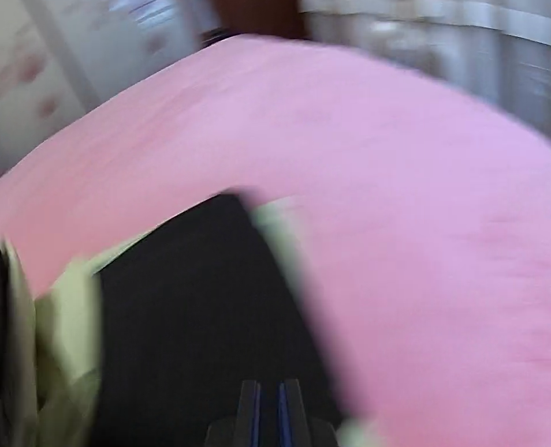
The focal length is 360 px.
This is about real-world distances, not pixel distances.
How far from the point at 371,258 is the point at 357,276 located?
1.7 cm

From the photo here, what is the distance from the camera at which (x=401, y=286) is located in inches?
8.22

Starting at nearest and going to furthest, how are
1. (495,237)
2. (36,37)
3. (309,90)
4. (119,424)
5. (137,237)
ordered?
(119,424) < (495,237) < (137,237) < (309,90) < (36,37)

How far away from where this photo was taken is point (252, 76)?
658 millimetres

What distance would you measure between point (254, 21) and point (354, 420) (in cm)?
279.6

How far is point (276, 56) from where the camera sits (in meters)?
0.731

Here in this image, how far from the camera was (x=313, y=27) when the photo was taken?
1655mm

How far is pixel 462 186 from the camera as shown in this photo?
258 millimetres

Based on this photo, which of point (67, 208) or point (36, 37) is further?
point (36, 37)

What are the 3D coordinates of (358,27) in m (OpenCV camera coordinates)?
(0.314, -0.780, 1.200)

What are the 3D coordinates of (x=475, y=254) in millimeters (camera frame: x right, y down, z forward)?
(133, 15, 208)

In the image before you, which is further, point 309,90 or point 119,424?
point 309,90

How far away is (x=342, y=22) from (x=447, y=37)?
67.5 centimetres

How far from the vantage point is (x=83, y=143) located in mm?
844

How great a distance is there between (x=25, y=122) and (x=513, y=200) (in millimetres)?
2290

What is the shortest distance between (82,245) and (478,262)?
42.4 centimetres

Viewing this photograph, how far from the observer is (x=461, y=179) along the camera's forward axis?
0.870 feet

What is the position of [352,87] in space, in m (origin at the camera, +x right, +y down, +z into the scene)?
(0.105, -0.193, 0.458)

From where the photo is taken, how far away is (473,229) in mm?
224

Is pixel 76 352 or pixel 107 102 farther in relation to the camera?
pixel 107 102

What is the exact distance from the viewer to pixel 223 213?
1.000 feet

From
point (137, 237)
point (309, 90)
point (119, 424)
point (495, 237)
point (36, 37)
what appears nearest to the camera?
point (119, 424)

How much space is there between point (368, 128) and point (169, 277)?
251 mm
